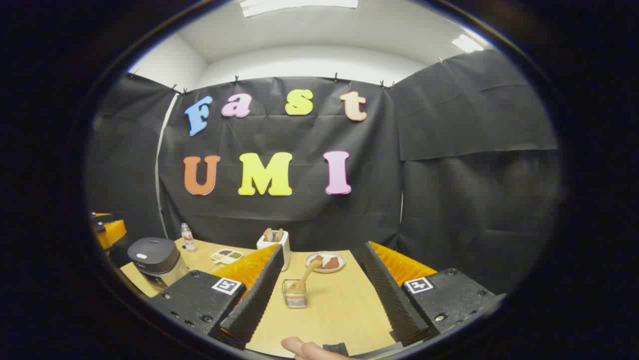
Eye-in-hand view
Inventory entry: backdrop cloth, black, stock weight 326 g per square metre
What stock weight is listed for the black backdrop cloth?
The listed stock weight is 326 g per square metre.
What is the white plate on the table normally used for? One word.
Serving
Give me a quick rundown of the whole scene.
A wide fisheye view looks over a light wooden table enclosed by black cloth, with large colourful letters hung on the backdrop. On the table are a dark-lidded container, a bottle, a white toaster-like item, a plate and a small glass jar with a brush-like tool in it. Black and orange gripper jaws reach in from both sides, and a fingertip shows at the bottom.
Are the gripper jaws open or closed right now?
The gripper jaws are open.
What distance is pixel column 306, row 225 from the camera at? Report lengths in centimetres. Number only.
96.8
